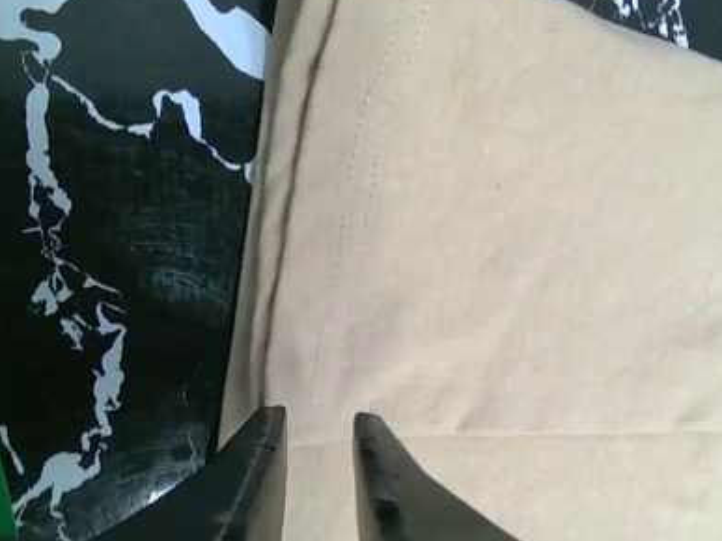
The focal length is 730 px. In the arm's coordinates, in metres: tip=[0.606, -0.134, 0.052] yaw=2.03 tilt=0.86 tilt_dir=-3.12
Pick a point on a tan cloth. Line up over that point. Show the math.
Tan cloth: pixel (609, 267)
Where the gripper would land: (270, 409)
Gap right in the picture ≈ 0.105 m
Gap up in the picture ≈ 0.034 m
Picture right, in the arm's axes = (cos(yaw), sin(yaw)) = (cos(2.03), sin(2.03)) = (-0.443, 0.896)
Picture up, in the arm's axes = (-sin(yaw), cos(yaw)) = (-0.896, -0.443)
Move = gap right × picture right + gap up × picture up = 0.105 × (-0.443, 0.896) + 0.034 × (-0.896, -0.443) = (-0.077, 0.079) m
Target = tip + move = (0.606, -0.134) + (-0.077, 0.079) = (0.529, -0.055) m
Distance to move = √((-0.077)² + 0.079²) = 0.110 m
Lined up to begin with (within 0.02 m)? 0.110 ≥ 0.02, so no
